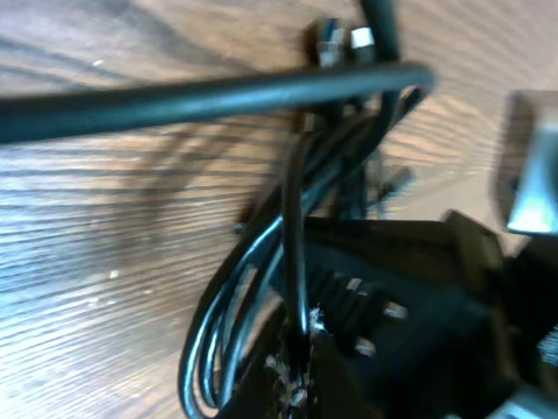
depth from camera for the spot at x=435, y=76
It's roughly 21 cm from the lens.
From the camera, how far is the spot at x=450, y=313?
Roughly 12 cm.
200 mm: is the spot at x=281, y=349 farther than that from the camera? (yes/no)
no
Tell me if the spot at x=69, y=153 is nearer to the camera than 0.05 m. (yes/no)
no
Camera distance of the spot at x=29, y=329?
It's roughly 11 cm from the lens.
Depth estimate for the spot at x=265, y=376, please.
7 cm.
